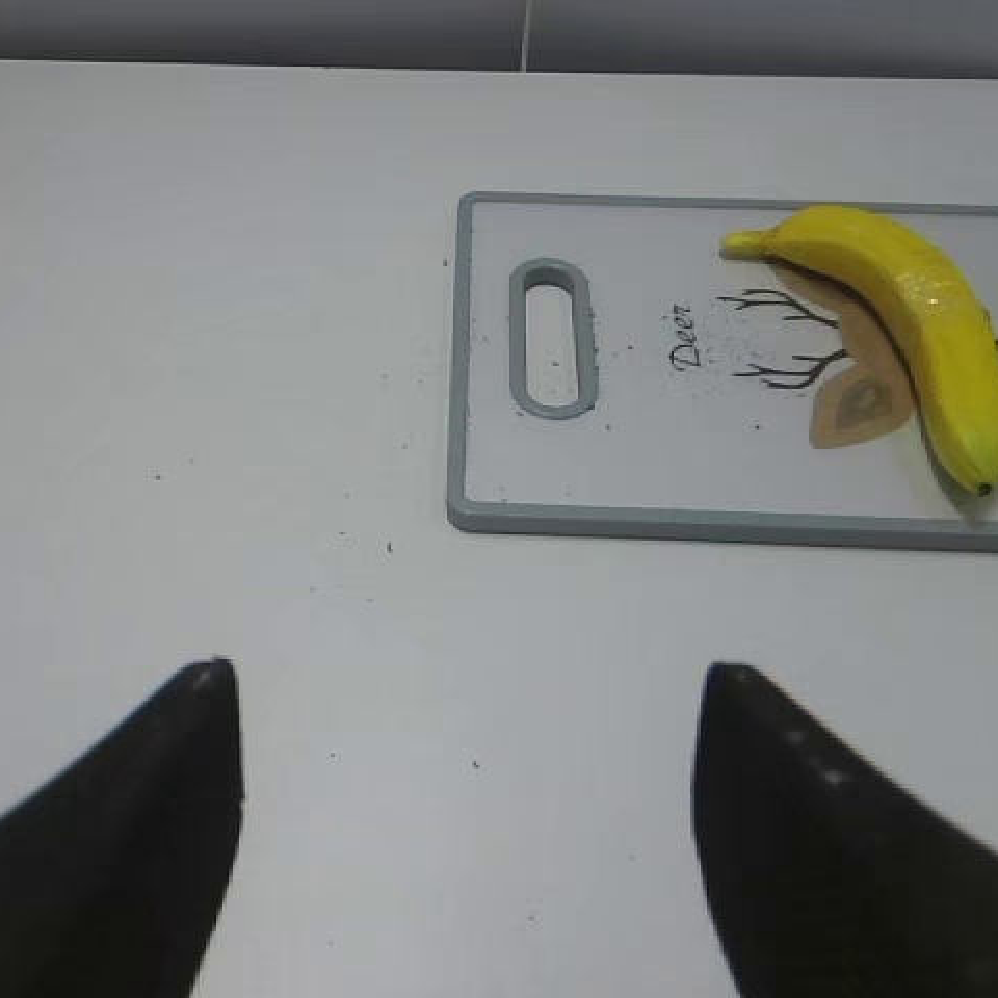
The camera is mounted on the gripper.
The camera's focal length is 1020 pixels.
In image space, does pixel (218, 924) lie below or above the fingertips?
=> below
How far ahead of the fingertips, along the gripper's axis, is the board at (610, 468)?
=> 12.3 inches
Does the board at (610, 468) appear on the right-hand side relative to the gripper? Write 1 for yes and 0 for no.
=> 1
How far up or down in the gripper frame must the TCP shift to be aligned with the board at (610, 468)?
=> 3.2 inches down
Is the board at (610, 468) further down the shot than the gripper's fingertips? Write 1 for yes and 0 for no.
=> 0
